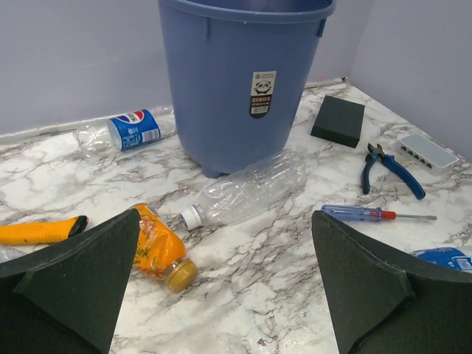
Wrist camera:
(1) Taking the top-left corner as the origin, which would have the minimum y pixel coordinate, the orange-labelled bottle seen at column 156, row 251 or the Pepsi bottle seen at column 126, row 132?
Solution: The Pepsi bottle
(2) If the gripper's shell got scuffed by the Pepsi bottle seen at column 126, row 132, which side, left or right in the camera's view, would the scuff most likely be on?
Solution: Left
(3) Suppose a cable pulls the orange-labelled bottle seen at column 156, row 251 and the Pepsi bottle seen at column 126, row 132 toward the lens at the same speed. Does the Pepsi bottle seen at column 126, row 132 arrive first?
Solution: No
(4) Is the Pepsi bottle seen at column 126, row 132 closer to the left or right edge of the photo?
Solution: Left
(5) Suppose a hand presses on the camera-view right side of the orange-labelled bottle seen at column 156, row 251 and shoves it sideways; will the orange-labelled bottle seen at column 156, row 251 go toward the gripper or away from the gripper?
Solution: Away from the gripper
